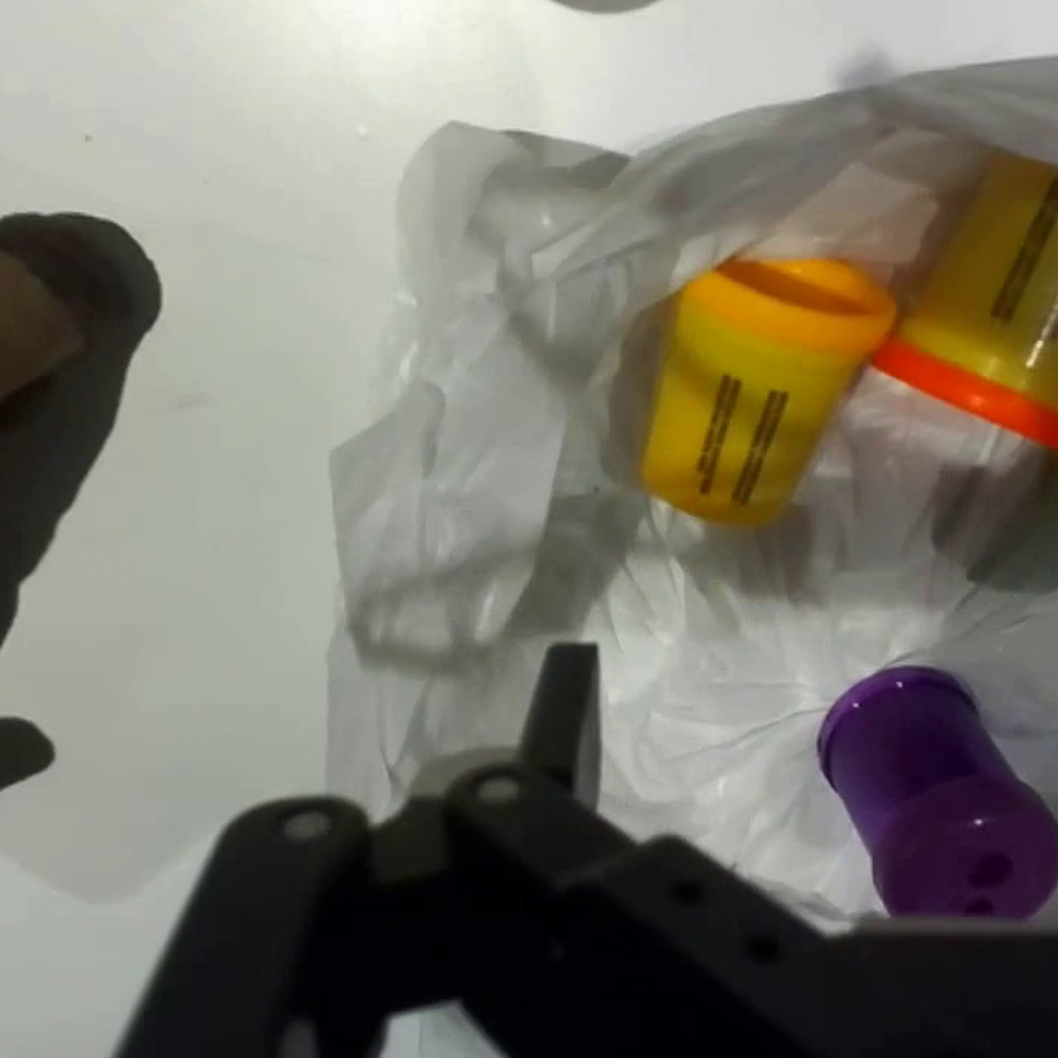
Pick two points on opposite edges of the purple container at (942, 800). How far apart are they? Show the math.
Physical size ≈ 4.1 cm
Edges: (861, 841), (1010, 767)
Apparent size = sqrt((1010 - 861)^2 + (841 - 767)^2) = 166 px
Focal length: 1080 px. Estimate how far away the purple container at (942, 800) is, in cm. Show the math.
Distance from the camera = focal length * physical size / apparent size = 1080 * 4.1 / 166 = 26.7 cm
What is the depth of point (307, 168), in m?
0.249
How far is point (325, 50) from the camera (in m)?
0.240
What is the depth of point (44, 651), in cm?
30.2
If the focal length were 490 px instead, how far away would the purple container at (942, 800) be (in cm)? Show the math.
Distance from the camera = focal length * physical size / apparent size = 490 * 4.1 / 166 = 12.1 cm
